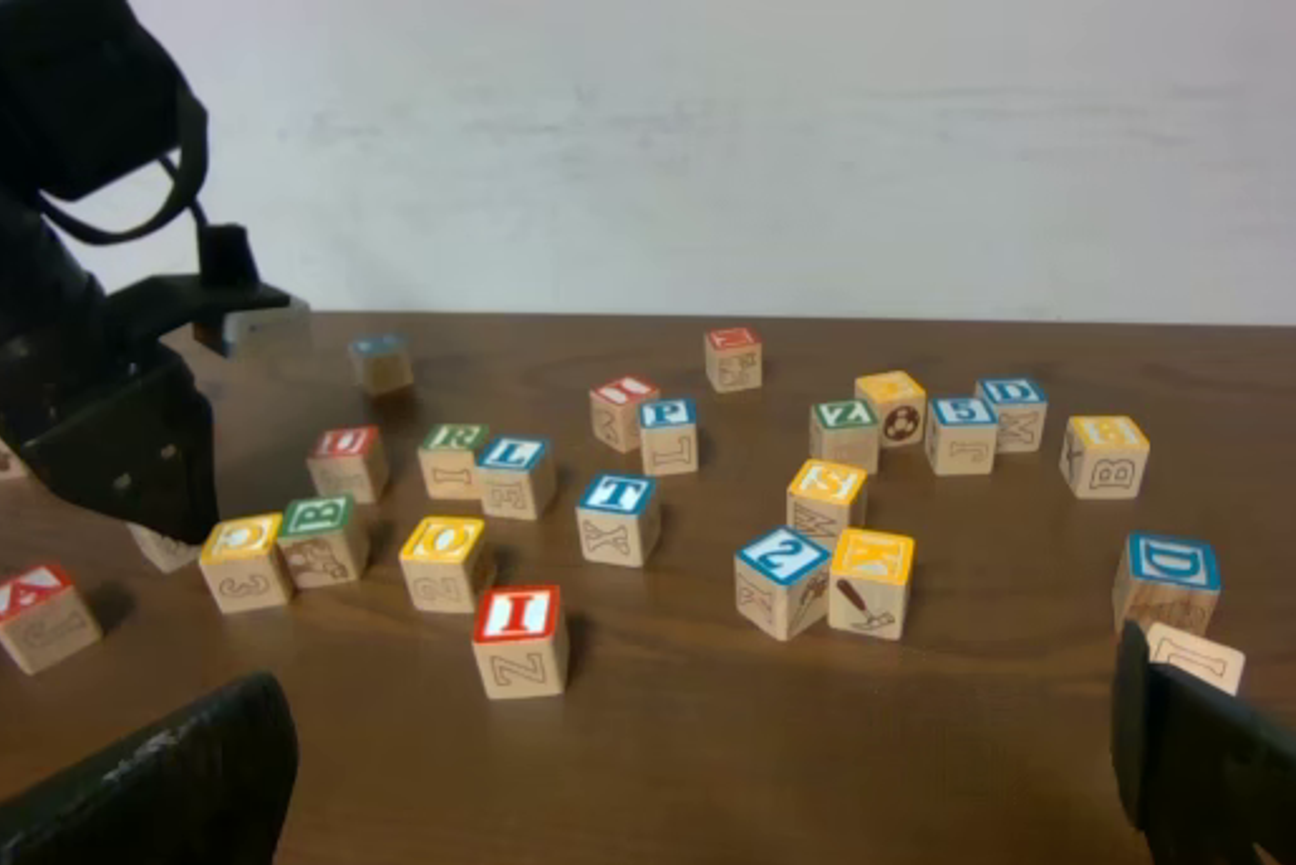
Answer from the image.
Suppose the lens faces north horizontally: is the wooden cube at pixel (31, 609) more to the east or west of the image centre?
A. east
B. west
B
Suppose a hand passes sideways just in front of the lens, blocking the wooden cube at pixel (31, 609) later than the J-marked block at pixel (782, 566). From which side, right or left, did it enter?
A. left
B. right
B
